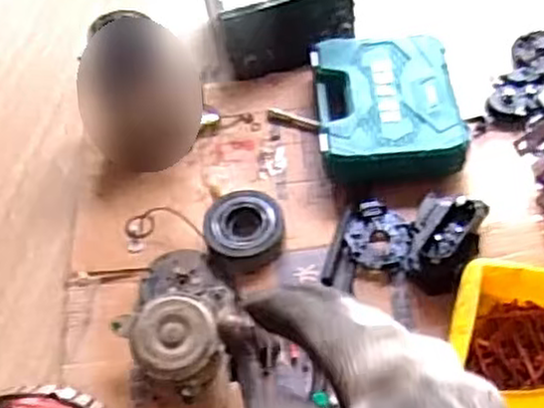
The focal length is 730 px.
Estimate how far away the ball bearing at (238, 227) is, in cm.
95.2
